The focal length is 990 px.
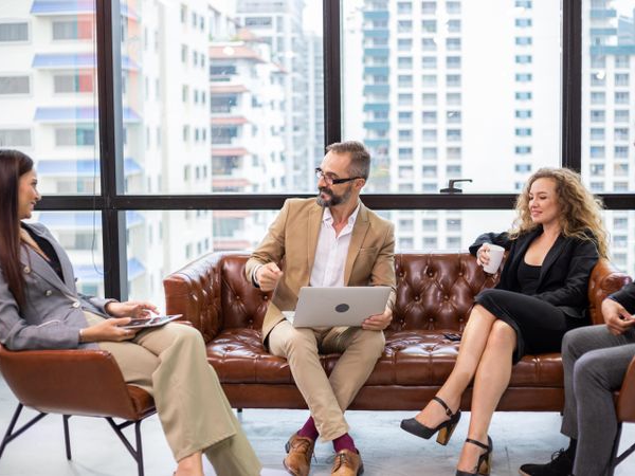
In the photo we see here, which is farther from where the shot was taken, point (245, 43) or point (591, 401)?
point (245, 43)

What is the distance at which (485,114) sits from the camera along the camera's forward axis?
5.49 m

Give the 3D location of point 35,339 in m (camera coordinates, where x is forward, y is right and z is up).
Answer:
(3.75, -1.07, -0.38)

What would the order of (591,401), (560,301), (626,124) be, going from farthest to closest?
(626,124) → (560,301) → (591,401)

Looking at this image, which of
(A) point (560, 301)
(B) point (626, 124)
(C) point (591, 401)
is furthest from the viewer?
(B) point (626, 124)

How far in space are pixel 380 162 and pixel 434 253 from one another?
0.75 m

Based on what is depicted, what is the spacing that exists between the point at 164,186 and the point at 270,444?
1828 mm

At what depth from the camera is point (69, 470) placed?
14.0 ft

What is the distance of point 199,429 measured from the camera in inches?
148

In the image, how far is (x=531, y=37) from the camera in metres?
5.42

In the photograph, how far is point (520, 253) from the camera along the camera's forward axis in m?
4.66

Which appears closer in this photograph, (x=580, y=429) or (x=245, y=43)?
(x=580, y=429)

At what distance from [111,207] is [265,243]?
142 cm

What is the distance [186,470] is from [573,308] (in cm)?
191

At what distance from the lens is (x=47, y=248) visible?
4.06 m

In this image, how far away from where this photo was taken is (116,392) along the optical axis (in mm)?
3733

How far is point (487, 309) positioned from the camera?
14.1 ft

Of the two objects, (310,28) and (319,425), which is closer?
(319,425)

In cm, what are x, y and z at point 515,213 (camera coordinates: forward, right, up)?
(500, 101, 13)

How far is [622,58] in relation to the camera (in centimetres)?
538

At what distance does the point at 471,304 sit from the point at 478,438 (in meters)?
1.04

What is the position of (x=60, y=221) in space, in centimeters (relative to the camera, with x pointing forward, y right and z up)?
(583, -151, 10)

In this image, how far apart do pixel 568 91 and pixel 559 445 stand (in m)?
1.96
